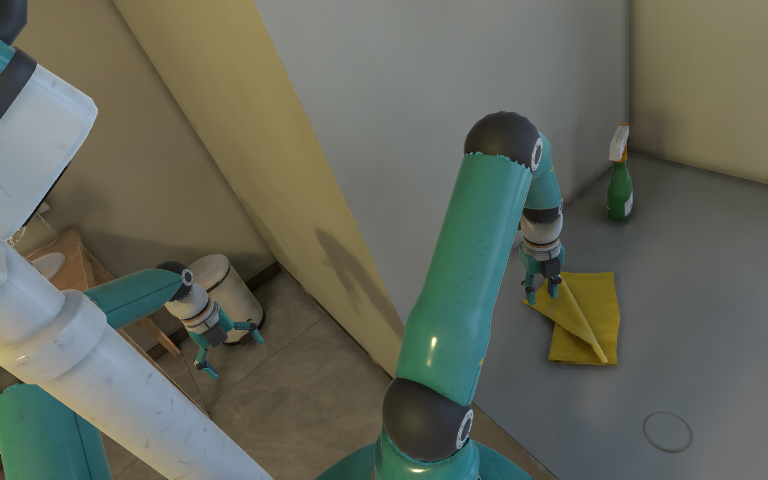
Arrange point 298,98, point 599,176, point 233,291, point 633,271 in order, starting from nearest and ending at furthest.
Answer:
point 298,98 < point 633,271 < point 599,176 < point 233,291

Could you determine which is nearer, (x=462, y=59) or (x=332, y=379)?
(x=462, y=59)

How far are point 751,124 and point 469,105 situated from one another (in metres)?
0.667

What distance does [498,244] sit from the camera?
1.763ft

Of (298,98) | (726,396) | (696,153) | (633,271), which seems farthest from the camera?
(696,153)

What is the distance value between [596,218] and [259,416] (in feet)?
4.669

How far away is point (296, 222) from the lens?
1390 mm

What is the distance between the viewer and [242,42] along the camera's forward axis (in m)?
0.795

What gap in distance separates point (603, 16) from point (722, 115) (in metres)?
0.364

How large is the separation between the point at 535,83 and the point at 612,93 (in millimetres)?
315

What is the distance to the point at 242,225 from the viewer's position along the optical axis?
2.288 m

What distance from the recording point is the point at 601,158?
1.299 m

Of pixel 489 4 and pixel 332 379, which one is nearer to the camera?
pixel 489 4

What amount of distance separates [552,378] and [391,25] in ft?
2.359

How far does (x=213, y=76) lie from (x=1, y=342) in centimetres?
97.9

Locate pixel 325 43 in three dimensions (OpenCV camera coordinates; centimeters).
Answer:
(-9.1, -30.7, 73.2)

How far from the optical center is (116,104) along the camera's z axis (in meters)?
1.805

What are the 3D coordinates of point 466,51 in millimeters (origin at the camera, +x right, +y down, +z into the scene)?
(157, -359, 894)

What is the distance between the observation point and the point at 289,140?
92.3 cm

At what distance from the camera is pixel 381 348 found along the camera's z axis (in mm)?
1517

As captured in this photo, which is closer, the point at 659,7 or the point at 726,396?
the point at 726,396

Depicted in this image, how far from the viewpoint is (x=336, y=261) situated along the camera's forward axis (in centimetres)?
126.1

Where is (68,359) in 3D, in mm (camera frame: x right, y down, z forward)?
(-189, 72, 282)
